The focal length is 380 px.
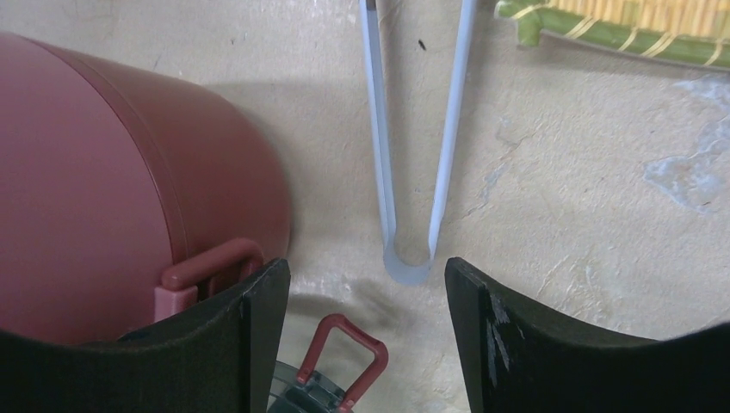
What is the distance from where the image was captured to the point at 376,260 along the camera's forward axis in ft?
0.668

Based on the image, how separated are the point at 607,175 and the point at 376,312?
134mm

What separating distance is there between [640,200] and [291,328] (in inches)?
7.62

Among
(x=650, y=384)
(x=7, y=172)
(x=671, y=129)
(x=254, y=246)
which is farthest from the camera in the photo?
(x=671, y=129)

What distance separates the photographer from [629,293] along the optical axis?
0.573ft

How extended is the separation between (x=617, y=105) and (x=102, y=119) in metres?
0.195

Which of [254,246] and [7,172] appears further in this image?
[254,246]

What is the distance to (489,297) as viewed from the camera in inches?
4.14

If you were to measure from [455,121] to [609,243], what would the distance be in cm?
9.3

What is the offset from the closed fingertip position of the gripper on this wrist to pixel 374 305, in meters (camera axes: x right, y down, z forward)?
(0.004, 0.026, 0.060)

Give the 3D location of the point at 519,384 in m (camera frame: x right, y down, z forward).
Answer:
(0.032, 0.037, 0.079)

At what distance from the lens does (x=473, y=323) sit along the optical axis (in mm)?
112

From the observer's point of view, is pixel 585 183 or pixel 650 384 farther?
pixel 585 183

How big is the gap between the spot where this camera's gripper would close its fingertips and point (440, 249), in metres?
0.059

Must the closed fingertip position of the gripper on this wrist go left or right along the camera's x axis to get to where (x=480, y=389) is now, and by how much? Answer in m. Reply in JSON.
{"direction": "right", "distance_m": 0.033}

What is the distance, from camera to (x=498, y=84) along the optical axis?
175mm

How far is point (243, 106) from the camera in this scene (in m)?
0.209

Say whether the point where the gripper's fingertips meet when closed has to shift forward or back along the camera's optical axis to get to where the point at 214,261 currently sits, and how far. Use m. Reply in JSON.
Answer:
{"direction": "back", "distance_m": 0.030}

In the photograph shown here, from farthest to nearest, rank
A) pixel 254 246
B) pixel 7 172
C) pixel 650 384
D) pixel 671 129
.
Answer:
pixel 671 129
pixel 254 246
pixel 7 172
pixel 650 384

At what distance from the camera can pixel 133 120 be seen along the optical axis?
0.360 feet

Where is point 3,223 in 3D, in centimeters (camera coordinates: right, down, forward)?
(-9.1, 0.3, 9.2)

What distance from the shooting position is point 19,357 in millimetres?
39

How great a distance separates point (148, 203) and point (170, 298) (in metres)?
0.028

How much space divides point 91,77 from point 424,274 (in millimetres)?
159

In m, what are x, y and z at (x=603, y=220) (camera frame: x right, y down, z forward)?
(0.108, 0.004, 0.172)

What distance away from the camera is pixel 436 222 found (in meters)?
0.168
